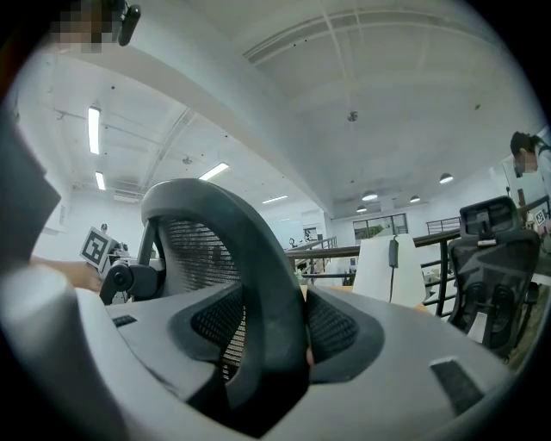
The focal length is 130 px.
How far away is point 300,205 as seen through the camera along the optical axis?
5390mm

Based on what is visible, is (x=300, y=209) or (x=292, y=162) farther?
(x=300, y=209)

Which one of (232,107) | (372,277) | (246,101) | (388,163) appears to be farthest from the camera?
(388,163)

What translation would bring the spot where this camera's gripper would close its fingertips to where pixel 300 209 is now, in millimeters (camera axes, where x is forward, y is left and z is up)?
(5257, -1066, 473)

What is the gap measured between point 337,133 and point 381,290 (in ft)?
10.834

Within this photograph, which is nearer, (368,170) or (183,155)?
(183,155)

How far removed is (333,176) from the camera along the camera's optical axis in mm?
4244

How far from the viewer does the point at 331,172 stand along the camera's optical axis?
405.0 centimetres

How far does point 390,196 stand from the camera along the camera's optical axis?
4423mm

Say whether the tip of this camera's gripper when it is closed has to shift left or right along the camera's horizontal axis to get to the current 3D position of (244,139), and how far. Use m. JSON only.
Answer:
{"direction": "left", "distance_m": 0.316}

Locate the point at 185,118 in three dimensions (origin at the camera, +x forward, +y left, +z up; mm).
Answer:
(1645, 1574, 1772)

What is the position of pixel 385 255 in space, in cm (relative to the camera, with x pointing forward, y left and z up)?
(24.8, -26.0, -8.5)

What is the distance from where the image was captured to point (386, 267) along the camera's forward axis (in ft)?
0.759

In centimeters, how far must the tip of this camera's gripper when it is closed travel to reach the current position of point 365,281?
32.7

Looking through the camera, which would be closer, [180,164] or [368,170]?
[180,164]

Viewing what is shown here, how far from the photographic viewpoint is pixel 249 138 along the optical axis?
1.179 meters

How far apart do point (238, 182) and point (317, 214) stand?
334.3 centimetres

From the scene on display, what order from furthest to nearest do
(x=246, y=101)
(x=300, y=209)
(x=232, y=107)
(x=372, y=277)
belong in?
(x=300, y=209)
(x=246, y=101)
(x=232, y=107)
(x=372, y=277)

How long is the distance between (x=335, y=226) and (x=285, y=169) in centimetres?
461.0

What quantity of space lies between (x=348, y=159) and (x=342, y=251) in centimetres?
348.2

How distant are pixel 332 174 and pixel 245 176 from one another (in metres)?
3.020

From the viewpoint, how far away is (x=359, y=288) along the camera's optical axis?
0.986 ft

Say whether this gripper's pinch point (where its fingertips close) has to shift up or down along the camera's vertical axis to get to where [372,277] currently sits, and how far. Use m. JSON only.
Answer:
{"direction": "down", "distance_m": 0.094}

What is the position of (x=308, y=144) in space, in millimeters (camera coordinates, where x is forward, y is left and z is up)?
(2860, -806, 1846)

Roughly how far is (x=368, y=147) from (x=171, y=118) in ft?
14.876

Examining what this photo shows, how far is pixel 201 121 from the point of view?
1.892 m

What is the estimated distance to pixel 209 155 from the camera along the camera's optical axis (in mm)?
2997
